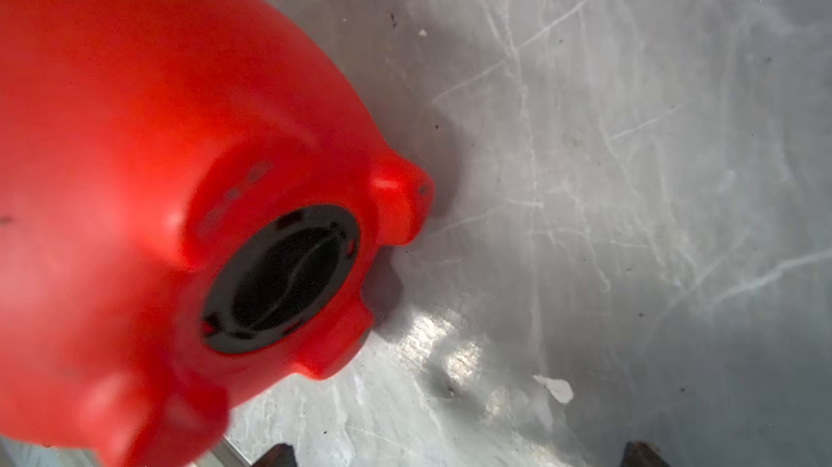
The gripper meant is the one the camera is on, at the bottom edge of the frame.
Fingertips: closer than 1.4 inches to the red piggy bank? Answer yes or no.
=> No
